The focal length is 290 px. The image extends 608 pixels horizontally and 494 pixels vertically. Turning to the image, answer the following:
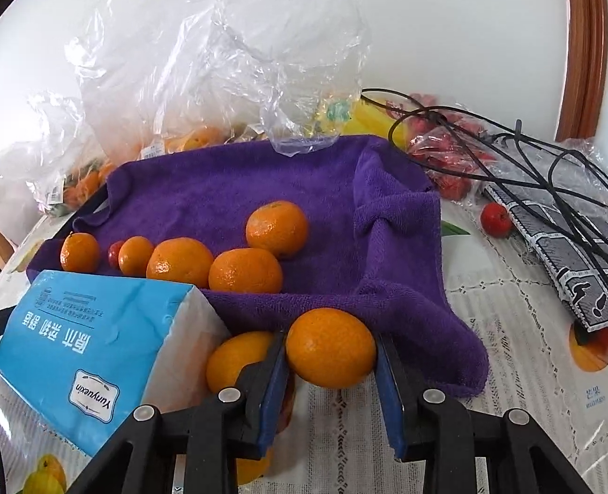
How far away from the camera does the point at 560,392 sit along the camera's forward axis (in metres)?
0.093

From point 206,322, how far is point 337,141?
216 mm

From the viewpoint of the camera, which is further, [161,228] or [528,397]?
[161,228]

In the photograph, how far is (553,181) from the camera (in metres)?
0.194

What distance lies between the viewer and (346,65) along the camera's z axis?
22.6 centimetres

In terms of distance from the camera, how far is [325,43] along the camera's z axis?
0.695ft

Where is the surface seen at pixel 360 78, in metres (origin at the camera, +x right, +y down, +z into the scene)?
(0.051, -0.168, 0.246)

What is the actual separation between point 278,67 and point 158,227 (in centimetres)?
17.9

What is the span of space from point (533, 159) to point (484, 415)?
0.292 meters

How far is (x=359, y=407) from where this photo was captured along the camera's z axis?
0.390 feet

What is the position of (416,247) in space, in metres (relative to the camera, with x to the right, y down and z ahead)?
(0.065, 0.000, 0.160)

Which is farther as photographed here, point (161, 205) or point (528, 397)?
point (161, 205)

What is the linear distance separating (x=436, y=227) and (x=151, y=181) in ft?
1.082

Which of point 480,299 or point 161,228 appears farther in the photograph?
point 161,228

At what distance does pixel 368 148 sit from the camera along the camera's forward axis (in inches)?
9.44

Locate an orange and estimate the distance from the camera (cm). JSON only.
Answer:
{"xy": [330, 347], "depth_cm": 9.6}

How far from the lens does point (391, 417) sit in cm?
7.3

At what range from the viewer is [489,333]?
0.134 meters
